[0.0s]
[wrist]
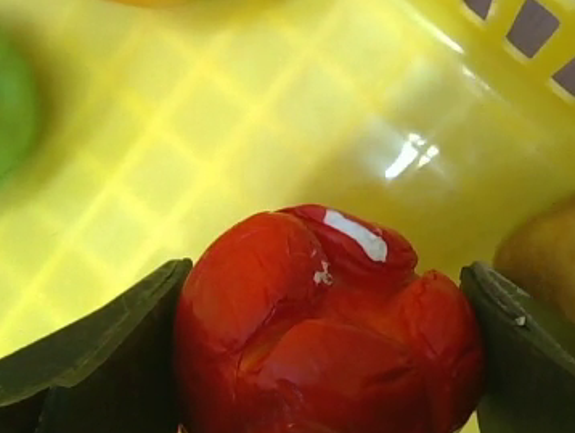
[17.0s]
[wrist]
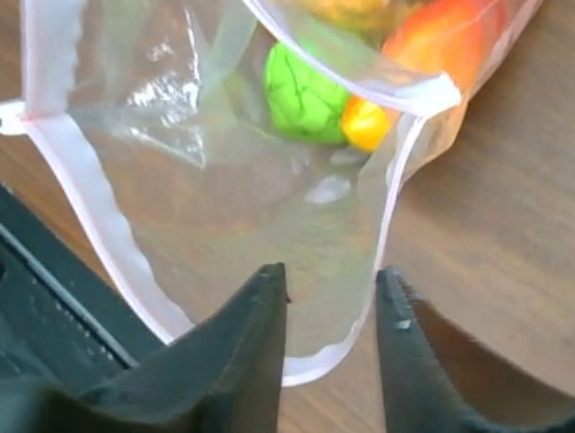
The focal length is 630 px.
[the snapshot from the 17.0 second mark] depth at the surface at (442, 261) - 389 millimeters
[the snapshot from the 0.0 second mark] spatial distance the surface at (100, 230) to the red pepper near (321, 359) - 124 millimeters
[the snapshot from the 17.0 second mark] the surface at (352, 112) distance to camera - 321 millimeters
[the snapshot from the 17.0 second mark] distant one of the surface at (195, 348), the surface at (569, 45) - the surface at (569, 45)
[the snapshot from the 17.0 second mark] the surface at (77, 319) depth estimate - 489 millimeters
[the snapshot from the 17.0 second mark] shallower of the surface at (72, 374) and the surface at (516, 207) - the surface at (516, 207)
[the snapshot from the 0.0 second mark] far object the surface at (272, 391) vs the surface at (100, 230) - the surface at (100, 230)
